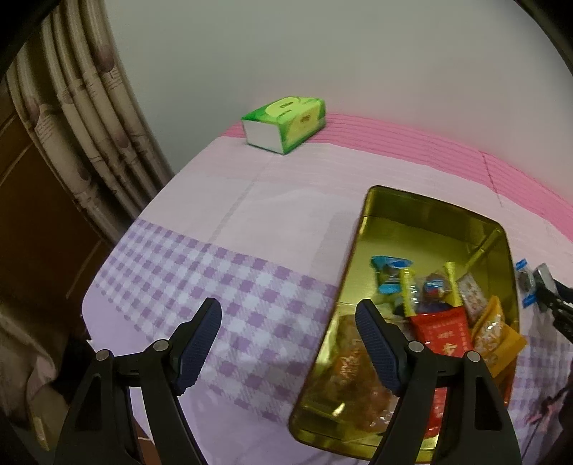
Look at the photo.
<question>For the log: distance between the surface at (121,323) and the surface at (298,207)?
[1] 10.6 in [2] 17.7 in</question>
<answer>1</answer>
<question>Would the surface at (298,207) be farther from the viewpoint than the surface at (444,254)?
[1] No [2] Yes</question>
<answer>2</answer>
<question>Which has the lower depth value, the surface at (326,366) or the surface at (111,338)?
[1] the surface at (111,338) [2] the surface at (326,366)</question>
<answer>2</answer>
